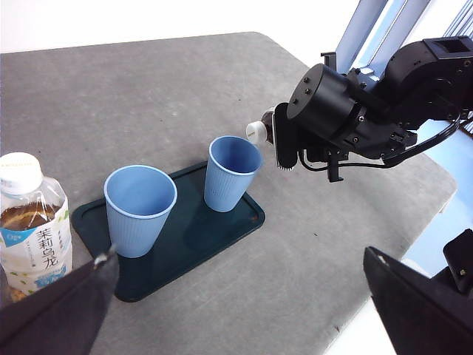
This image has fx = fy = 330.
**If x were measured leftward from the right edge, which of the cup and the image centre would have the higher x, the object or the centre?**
the object

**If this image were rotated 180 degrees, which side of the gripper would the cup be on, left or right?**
right

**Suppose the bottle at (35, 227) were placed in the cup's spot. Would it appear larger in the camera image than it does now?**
no

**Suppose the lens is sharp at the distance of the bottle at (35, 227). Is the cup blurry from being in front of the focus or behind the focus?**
behind the focus

